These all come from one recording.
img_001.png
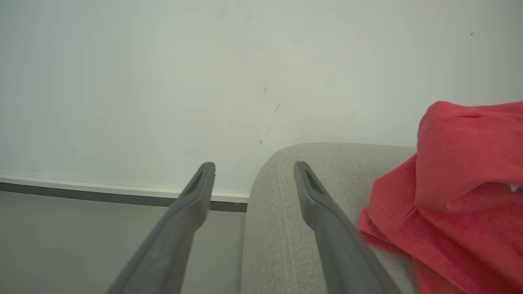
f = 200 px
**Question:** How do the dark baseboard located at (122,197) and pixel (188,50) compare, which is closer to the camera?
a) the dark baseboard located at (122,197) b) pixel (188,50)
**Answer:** b

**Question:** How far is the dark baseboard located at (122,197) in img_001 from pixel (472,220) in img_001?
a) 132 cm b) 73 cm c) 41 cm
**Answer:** b

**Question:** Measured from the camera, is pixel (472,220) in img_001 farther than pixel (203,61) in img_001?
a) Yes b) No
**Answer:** b

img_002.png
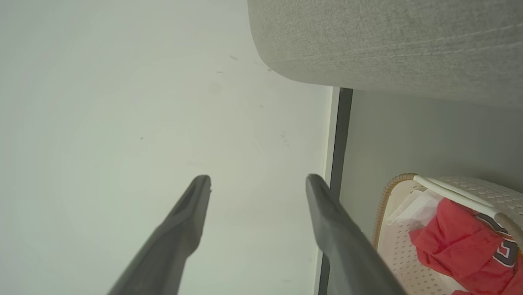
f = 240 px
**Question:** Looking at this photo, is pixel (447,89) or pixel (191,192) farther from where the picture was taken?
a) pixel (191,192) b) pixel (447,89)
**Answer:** b

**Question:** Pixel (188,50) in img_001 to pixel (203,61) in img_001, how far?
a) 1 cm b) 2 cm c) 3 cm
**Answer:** c

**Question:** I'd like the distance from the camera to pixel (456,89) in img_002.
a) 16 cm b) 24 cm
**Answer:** a

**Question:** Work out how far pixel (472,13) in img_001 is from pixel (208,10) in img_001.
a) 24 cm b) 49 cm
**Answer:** b

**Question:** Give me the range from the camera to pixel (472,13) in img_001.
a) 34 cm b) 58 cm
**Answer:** a

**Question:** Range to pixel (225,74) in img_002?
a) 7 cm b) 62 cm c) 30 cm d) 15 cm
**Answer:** b

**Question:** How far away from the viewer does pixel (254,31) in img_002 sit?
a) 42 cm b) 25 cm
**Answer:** a

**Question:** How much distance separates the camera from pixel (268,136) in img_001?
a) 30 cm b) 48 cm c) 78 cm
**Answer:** b

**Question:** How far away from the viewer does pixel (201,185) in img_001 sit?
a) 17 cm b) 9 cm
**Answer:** b

